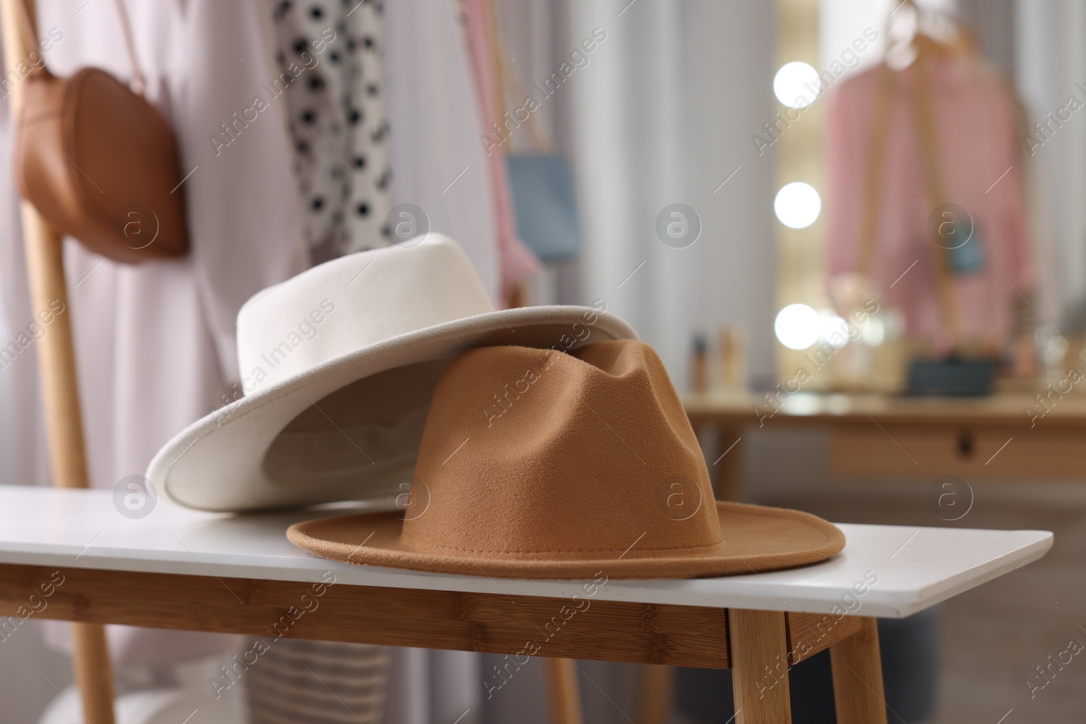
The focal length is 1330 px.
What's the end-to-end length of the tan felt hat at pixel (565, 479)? About 34 centimeters, I think.
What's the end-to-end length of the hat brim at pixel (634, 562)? About 34 centimeters, I think.
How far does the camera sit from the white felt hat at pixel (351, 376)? Roughly 90 centimeters.
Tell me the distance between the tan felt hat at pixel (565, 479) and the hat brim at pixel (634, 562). About 7 centimeters, straight-line.
